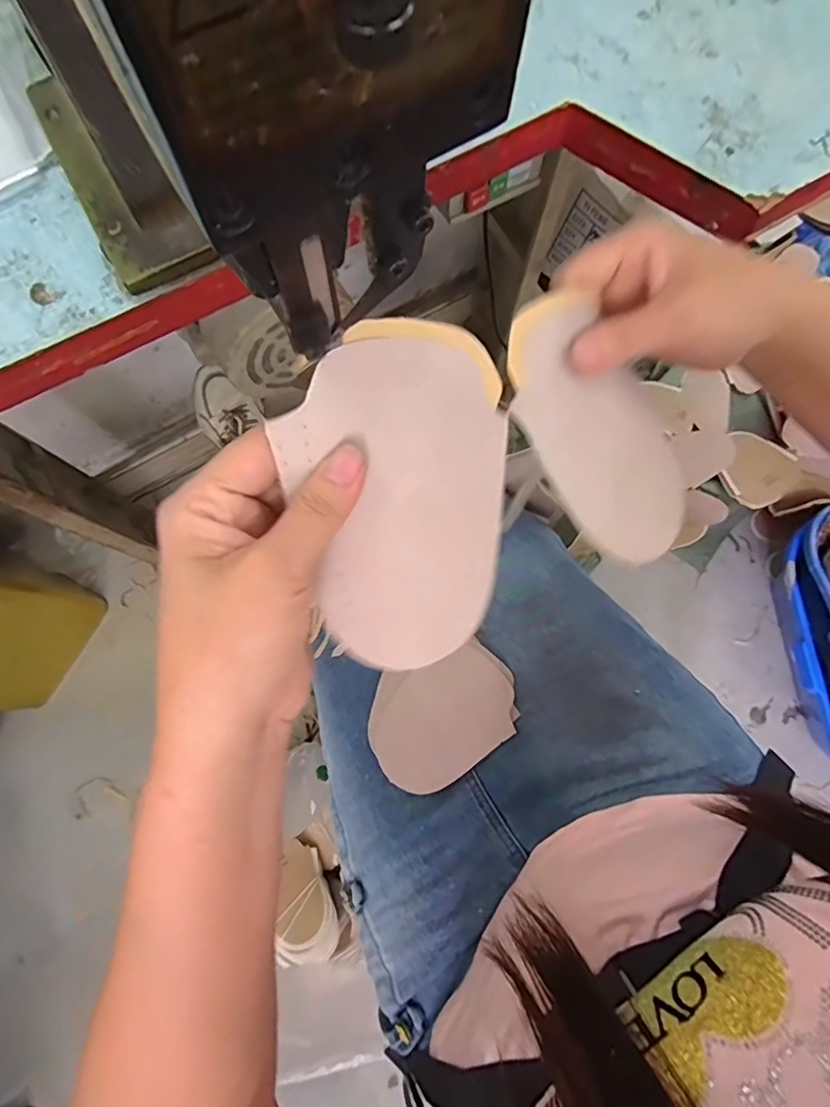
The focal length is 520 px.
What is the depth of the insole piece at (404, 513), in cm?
20.5
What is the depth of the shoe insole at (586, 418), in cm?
24.5
